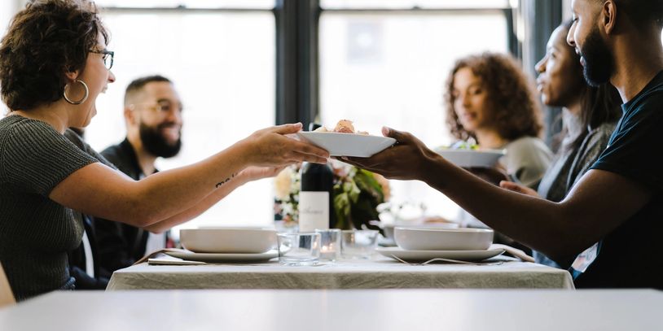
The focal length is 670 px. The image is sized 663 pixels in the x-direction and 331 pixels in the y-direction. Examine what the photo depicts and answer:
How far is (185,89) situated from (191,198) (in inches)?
103

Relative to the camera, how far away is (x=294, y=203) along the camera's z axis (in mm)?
2408

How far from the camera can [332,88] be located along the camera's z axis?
4.25m

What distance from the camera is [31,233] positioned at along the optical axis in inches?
62.9

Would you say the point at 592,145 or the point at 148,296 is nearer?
the point at 148,296

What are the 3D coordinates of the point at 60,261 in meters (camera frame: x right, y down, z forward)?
(-0.68, 0.24, 1.69)

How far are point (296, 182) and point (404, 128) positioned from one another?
1902mm

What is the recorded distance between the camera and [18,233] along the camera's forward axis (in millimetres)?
1588

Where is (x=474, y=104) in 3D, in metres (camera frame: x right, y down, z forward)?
(0.77, -0.33, 3.62)

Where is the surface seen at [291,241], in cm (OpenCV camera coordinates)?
(-9, 17, 152)

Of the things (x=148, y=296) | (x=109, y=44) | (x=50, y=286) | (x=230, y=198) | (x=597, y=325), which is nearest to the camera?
(x=597, y=325)

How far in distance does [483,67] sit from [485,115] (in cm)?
29

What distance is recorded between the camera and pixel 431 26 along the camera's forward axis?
4.24 m

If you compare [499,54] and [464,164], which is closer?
[464,164]

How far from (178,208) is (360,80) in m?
2.74

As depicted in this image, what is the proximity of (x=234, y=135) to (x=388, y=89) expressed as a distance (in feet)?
3.26

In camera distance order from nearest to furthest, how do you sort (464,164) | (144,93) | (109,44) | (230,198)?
(109,44) < (464,164) < (144,93) < (230,198)

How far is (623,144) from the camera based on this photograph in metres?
1.59

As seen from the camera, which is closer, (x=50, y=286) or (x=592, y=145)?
(x=50, y=286)

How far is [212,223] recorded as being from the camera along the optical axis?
4.12 m

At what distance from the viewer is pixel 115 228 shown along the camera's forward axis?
263 cm

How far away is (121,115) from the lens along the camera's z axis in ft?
13.4

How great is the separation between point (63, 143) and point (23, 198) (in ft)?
0.55
